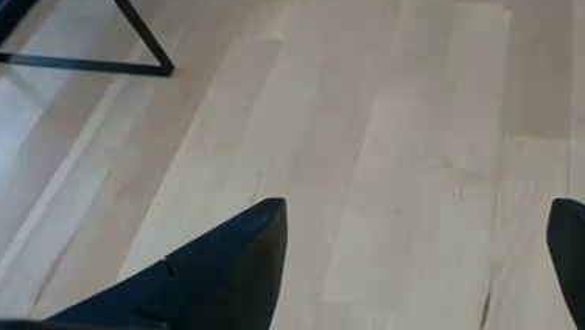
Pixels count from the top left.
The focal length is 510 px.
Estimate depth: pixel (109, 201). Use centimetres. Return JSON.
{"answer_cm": 39}
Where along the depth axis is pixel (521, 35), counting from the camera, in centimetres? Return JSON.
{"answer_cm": 37}
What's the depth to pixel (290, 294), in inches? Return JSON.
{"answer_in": 13}
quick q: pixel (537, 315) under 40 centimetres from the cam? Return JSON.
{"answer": true}
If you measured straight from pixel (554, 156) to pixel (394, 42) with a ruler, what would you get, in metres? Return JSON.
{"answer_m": 0.16}
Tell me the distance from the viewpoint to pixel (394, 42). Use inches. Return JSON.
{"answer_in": 16}
